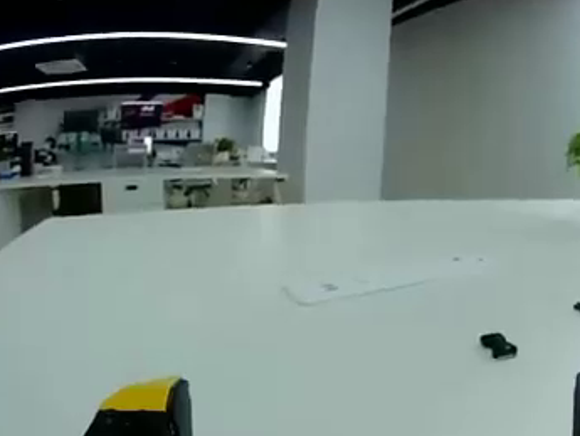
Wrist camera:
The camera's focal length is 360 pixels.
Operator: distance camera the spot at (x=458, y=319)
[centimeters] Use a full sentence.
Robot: The spot at (x=458, y=319) is at a depth of 26.4 centimeters.
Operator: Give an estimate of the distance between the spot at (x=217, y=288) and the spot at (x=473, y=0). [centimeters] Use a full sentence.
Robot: Measured in 3D, the distance from the spot at (x=217, y=288) to the spot at (x=473, y=0) is 353.1 centimeters.
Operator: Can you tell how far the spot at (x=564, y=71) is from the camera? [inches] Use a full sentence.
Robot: The z-distance from the camera to the spot at (x=564, y=71) is 72.4 inches.
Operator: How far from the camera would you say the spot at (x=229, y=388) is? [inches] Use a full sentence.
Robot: From the viewpoint of this photo, the spot at (x=229, y=388) is 7.6 inches away.
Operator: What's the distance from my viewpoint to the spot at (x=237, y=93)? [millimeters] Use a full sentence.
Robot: The spot at (x=237, y=93) lies at roughly 5199 millimeters from the camera.
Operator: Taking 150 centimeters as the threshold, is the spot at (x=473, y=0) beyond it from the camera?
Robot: Yes
